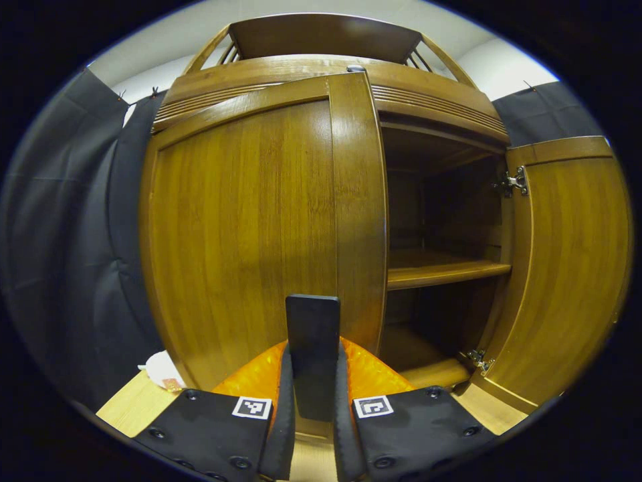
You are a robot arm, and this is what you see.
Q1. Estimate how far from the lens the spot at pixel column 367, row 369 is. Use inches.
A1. 3.8

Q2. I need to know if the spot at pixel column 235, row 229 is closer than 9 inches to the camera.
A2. yes

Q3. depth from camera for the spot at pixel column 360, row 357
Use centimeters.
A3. 11.1

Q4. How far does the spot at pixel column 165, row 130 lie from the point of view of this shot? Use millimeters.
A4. 187

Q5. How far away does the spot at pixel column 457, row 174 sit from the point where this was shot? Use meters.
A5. 0.398

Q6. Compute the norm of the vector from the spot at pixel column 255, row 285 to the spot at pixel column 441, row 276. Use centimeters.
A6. 23.0

